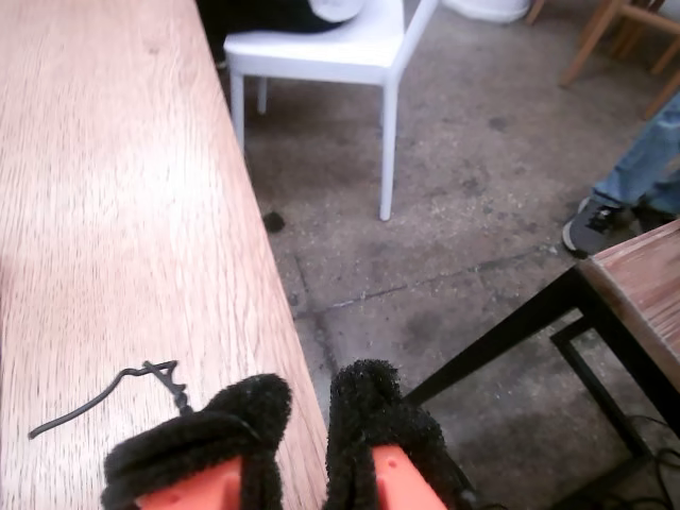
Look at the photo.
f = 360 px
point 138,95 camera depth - 243 mm
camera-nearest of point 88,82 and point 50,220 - Point 50,220
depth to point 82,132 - 222 mm
